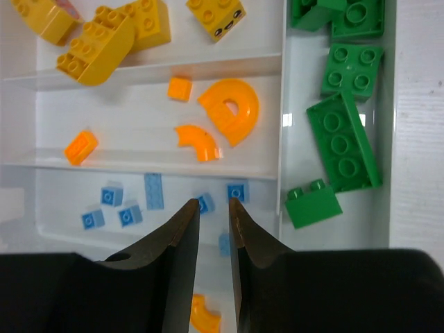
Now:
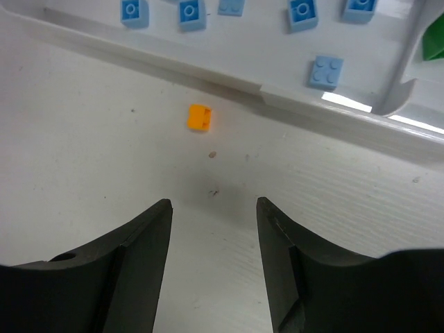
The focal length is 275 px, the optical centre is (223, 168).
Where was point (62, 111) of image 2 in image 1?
hidden
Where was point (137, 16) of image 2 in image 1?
[93, 225]
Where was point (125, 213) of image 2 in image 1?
out of view
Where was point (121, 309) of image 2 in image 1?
on the gripper
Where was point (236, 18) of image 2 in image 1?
[161, 211]
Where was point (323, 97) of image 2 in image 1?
hidden
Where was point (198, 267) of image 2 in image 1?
out of view
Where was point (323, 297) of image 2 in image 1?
on the gripper
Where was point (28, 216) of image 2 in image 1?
out of view
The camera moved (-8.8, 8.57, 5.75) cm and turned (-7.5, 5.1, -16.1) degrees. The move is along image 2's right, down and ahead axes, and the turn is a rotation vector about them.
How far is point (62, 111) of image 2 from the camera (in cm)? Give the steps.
In image 1: hidden, so can't triangulate
Depth by eye ~ 22.1 cm
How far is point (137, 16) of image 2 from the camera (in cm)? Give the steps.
In image 1: (93, 225)
Lens distortion: small
With the camera's turn undone = (93, 225) rotated by (7.5, -5.1, 16.1) degrees = (57, 148)
Disparity in y = 148 - 16 = 132 px
Pixels from centre = 148 - 168 = -20 px
Depth = (focal length * move down - pixels from centre * move ahead) / disparity = (275 * 8.57 - (-20) * 5.75) / 132 = (2356.75 - (-115)) / 132 = 2471.75 / 132 = 18.7 cm
